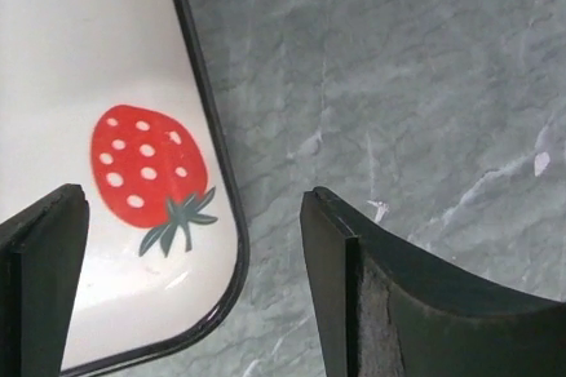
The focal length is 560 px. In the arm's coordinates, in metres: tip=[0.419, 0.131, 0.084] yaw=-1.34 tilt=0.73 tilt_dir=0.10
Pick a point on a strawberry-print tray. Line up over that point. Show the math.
Strawberry-print tray: pixel (69, 98)
Where the gripper would land: (180, 148)
Error right in the picture ≈ -0.043 m
Error up in the picture ≈ 0.020 m
Picture right, in the arm's axes = (cos(yaw), sin(yaw)) = (cos(-1.34), sin(-1.34)) = (0.229, -0.973)
Picture up, in the arm's axes = (-sin(yaw), cos(yaw)) = (0.973, 0.229)
Move = error right × picture right + error up × picture up = -0.043 × (0.229, -0.973) + 0.020 × (0.973, 0.229) = (0.010, 0.046) m
Goal = tip + move = (0.419, 0.131) + (0.010, 0.046) = (0.429, 0.177) m
Length of the move = √(0.010² + 0.046²) = 0.047 m
Lined up already (within 0.02 m)? 0.047 ≥ 0.02, so no
